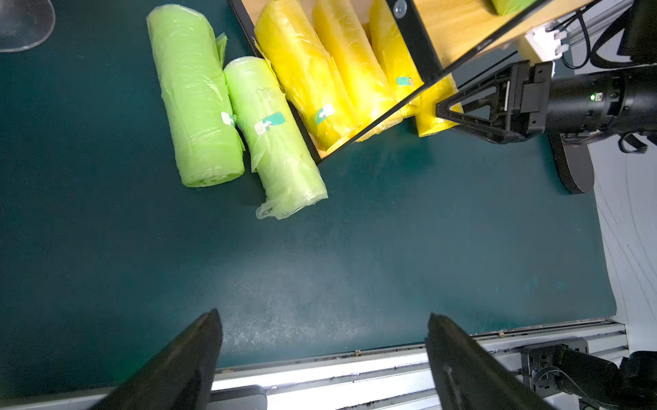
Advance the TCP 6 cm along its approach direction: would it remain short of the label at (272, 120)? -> Yes.
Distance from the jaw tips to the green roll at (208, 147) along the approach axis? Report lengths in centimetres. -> 11.7 cm.
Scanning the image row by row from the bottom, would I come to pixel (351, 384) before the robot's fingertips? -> Yes.
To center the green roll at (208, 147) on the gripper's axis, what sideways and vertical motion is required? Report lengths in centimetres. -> Left by 9.1 cm, then up by 3.9 cm.
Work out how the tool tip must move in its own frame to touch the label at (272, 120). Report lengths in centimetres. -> Left by 4.6 cm, then up by 5.3 cm, then forward by 14.9 cm.
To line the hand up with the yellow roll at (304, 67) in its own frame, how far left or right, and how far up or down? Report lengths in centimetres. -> Left by 1.9 cm, then up by 9.3 cm.
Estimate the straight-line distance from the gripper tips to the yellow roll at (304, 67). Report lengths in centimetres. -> 20.4 cm.
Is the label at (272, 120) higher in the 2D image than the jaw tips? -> Yes.
